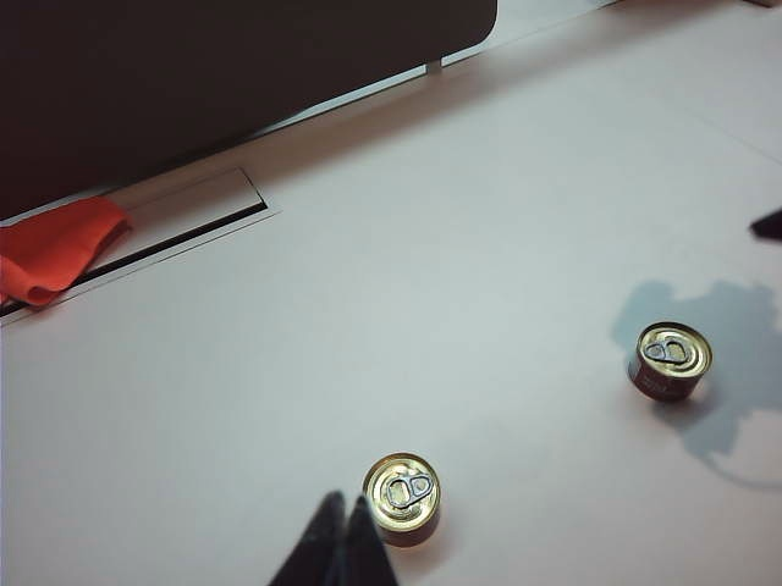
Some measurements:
the can at [400, 482] how wide
Probably around 4.5 cm.

Let me know the depth of the can at [400, 482].
35.5 cm or so.

